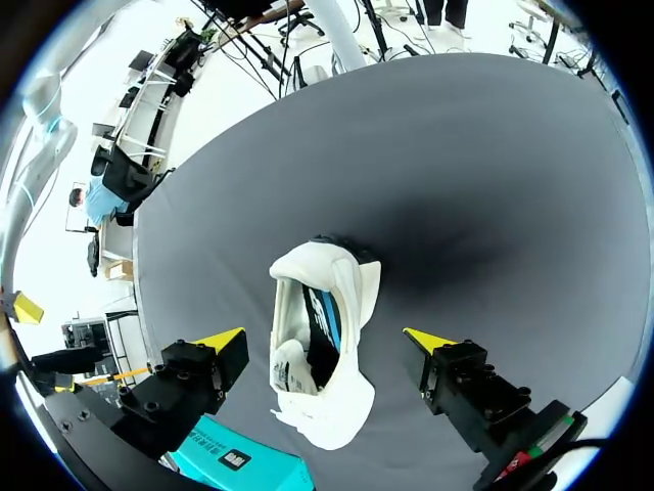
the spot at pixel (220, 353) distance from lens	8 cm
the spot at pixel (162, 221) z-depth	46 cm
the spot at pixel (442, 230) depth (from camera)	22 cm
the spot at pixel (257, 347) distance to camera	31 cm
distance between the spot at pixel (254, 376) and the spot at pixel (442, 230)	36 cm
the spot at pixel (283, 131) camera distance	31 cm
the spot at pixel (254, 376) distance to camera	32 cm
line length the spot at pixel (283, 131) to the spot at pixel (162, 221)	42 cm
